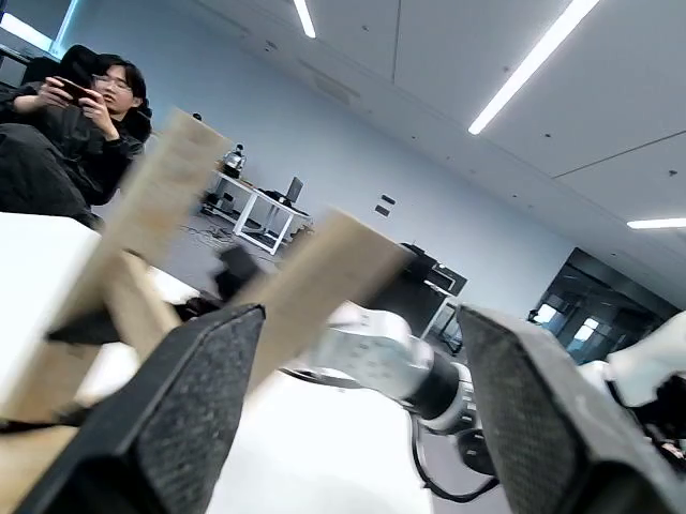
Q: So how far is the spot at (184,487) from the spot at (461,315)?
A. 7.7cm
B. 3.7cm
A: A
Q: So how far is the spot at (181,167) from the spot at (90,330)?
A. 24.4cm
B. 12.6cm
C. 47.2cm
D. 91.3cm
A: B
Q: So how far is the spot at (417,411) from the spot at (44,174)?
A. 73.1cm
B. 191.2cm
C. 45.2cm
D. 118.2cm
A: D
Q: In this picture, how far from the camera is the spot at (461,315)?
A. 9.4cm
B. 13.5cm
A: A
